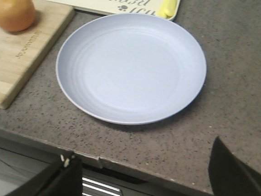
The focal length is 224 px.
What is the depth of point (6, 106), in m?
0.33
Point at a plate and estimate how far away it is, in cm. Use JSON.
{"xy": [132, 68], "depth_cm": 37.1}
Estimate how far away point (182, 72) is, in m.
0.36
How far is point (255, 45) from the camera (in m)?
0.41
